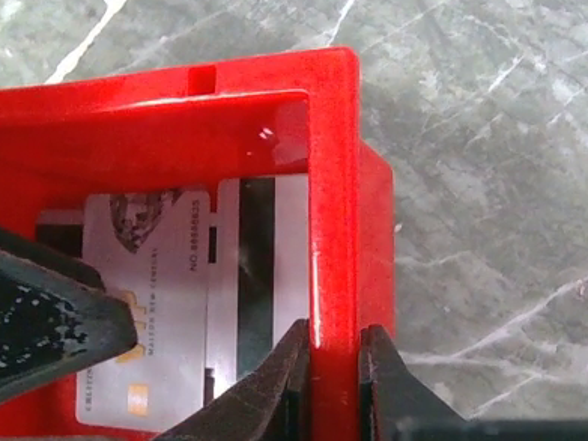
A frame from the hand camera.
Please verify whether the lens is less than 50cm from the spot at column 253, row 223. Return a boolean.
true

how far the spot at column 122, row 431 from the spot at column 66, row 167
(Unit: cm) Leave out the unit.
9.6

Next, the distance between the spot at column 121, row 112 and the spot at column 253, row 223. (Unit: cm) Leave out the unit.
6.4

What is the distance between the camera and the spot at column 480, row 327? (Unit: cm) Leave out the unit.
20.4

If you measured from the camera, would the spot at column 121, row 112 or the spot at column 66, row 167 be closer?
spot at column 121, row 112

